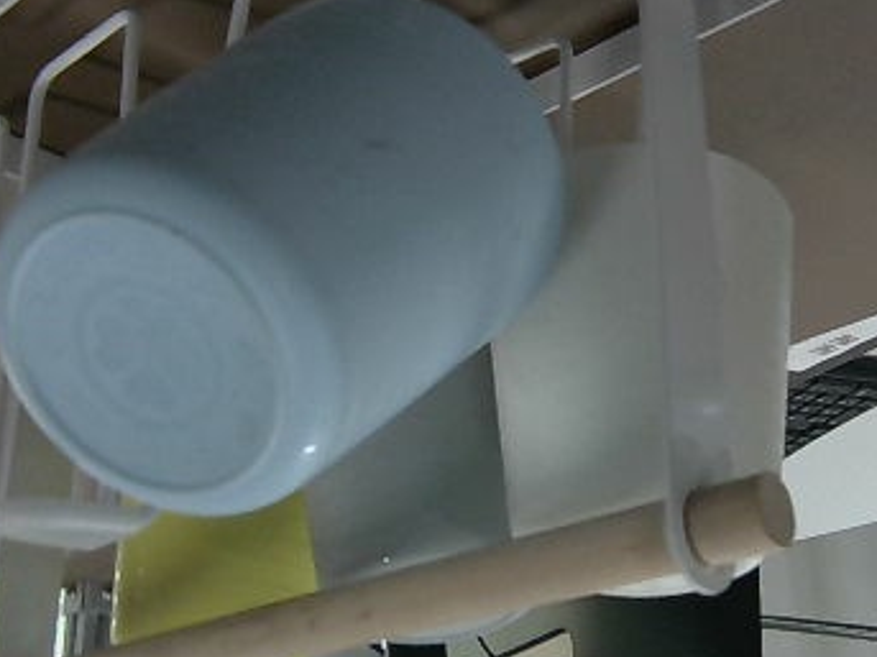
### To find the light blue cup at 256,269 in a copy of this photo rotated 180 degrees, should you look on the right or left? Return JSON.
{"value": "right"}

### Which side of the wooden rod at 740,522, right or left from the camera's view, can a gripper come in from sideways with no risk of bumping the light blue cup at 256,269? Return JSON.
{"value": "right"}

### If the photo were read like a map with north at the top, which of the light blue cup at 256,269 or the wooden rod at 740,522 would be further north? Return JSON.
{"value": "the light blue cup"}

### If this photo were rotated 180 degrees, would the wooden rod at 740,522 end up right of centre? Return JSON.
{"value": "no"}

